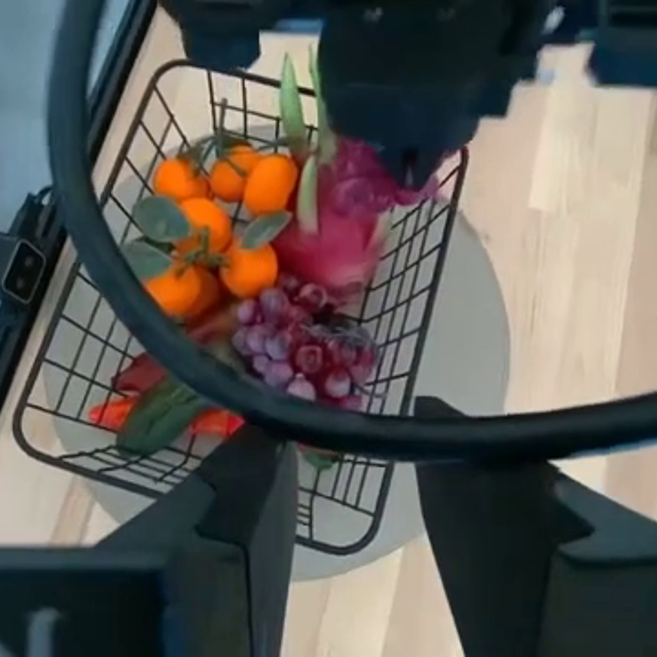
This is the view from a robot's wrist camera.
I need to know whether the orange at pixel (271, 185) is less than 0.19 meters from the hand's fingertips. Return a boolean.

false

